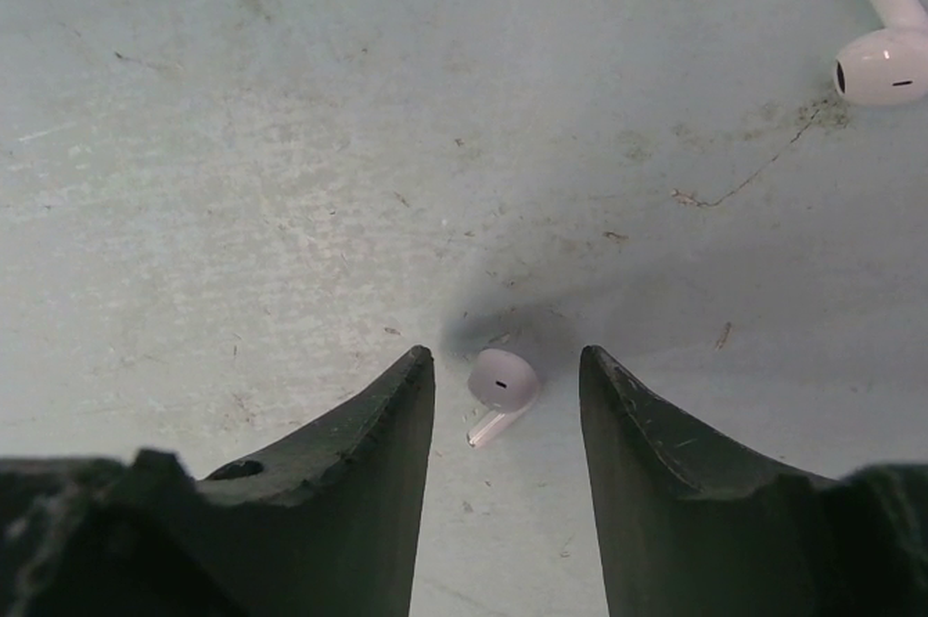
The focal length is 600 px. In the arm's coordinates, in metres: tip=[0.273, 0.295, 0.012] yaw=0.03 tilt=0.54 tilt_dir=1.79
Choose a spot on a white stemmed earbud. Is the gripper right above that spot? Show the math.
White stemmed earbud: at (503, 381)
Where the gripper would land: (503, 357)
Gap right in the image ~ 0.001 m
Gap up in the image ~ -0.004 m
Image right, in the arm's axes = (cos(yaw), sin(yaw)) = (cos(0.03), sin(0.03)) = (1.000, 0.030)
Image up, in the arm's axes = (-sin(yaw), cos(yaw)) = (-0.030, 1.000)
Move = gap right * image right + gap up * image up = 0.001 * (1.000, 0.030) + (-0.004) * (-0.030, 1.000) = (0.001, -0.004) m
Goal = tip + move = (0.273, 0.295) + (0.001, -0.004) = (0.274, 0.291) m
Distance to move = sqrt(0.001**2 + (-0.004)**2) = 0.004 m
Lined up (within 0.02 m)? 0.004 < 0.02, so yes
